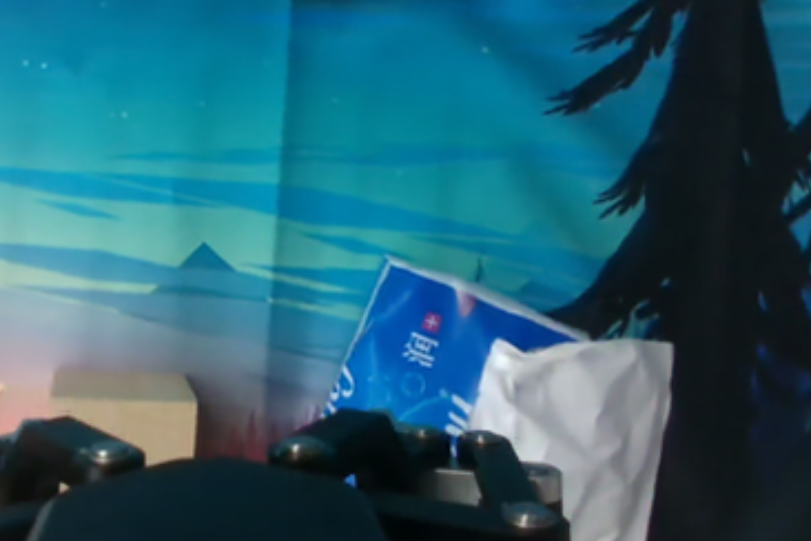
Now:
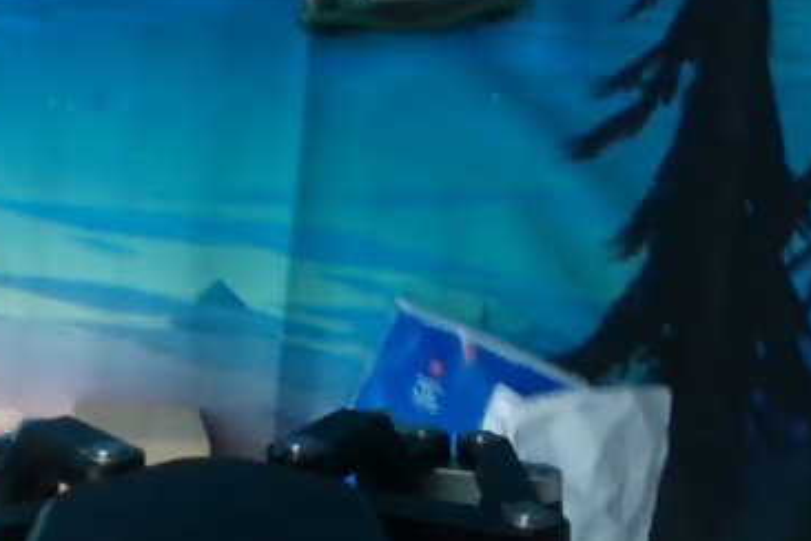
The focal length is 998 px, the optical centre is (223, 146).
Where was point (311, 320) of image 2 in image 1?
[300, 281]
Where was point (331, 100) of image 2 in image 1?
[314, 56]
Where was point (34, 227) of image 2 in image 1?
[10, 192]
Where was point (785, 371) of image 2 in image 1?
[788, 326]
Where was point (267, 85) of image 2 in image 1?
[248, 41]
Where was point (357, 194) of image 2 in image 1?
[344, 152]
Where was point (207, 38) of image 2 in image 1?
out of view
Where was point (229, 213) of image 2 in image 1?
[212, 175]
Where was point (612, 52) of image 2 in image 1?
[601, 1]
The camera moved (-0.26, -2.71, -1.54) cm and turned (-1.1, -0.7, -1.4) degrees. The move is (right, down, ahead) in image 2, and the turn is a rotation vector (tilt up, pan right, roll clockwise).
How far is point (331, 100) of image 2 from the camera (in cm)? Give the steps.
In image 1: (314, 56)
Lens distortion: small
Corrected for the turn = (314, 56) rotated by (1.1, 0.7, 1.4) degrees = (329, 39)
Parallax in y = 39 - 100 = -61 px
Pixels from centre = 39 - 146 = -107 px
Depth = (focal length × move down - pixels from centre × move ahead) / parallax = (998 × (-2.71) - (-107) × (-1.54)) / (-61) = (-2704.58 - 164.78) / (-61) = -2869.36 / (-61) = 47.0 cm
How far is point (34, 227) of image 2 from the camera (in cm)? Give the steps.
In image 1: (10, 192)
Lens distortion: small
Corrected for the turn = (10, 192) rotated by (1.1, 0.7, 1.4) degrees = (22, 168)
Parallax in y = 168 - 227 = -59 px
Pixels from centre = 168 - 146 = 22 px
Depth = (focal length × move down - pixels from centre × move ahead) / parallax = (998 × (-2.71) - 22 × (-1.54)) / (-59) = (-2704.58 - (-33.88)) / (-59) = -2670.7 / (-59) = 45.3 cm
